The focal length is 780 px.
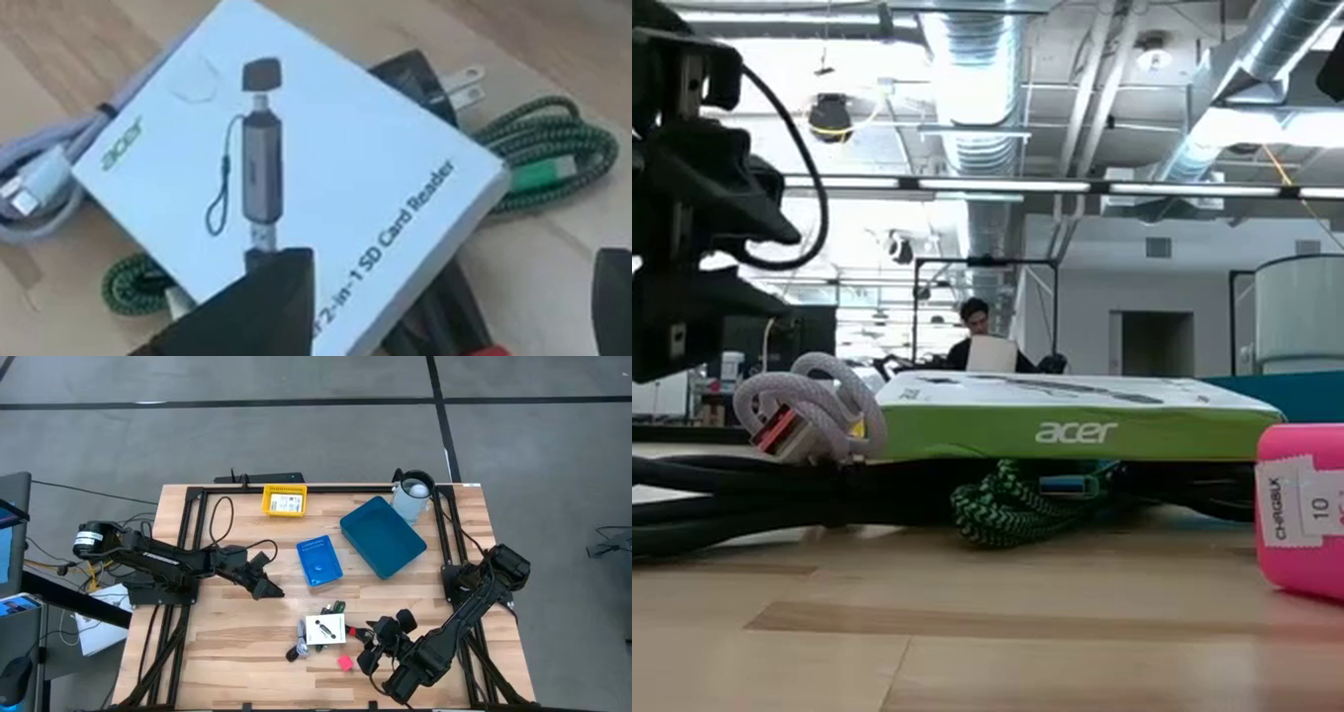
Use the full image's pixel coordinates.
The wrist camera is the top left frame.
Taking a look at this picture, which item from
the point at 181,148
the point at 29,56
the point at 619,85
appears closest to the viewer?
the point at 181,148

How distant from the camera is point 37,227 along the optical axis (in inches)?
10.35

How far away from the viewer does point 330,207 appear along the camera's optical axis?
0.733 ft

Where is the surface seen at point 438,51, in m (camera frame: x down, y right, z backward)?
(-0.049, 0.048, -0.301)

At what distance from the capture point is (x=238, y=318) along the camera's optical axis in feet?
0.27

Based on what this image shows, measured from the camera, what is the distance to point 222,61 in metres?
0.26

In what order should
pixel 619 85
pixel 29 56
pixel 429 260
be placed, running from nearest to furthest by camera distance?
pixel 429 260, pixel 619 85, pixel 29 56

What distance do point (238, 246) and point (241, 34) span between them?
7.4 cm

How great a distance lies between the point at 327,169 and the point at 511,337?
0.255ft

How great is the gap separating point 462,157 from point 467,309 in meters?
0.05

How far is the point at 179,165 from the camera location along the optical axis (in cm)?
24.8

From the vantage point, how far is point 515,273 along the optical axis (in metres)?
0.25

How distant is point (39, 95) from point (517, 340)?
0.22 m

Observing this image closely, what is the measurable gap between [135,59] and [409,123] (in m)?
0.15

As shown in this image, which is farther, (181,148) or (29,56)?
(29,56)

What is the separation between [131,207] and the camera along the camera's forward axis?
248 millimetres

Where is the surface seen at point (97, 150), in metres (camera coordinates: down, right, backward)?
(-0.009, -0.071, -0.263)

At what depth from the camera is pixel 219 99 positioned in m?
0.25

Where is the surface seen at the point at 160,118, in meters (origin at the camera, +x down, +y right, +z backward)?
(-0.019, -0.050, -0.258)

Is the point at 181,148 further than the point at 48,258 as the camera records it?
No

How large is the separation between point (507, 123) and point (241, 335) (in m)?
0.20

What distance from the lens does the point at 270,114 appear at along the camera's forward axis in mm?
243
